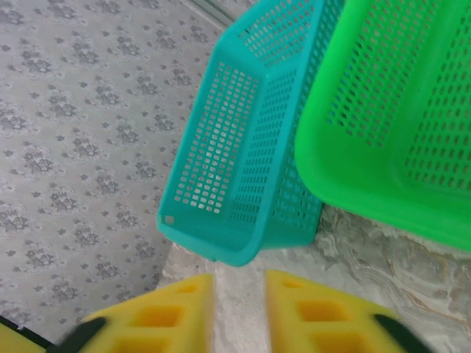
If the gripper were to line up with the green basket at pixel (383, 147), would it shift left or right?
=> right
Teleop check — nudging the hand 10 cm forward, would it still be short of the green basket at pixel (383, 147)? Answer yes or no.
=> yes
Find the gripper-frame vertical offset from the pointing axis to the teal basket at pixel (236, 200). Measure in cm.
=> 16.1 cm down
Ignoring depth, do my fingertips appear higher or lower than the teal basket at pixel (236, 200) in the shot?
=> lower
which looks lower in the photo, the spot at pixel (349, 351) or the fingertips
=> the spot at pixel (349, 351)
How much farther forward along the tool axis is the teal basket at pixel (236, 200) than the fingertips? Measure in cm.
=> approx. 33.6 cm
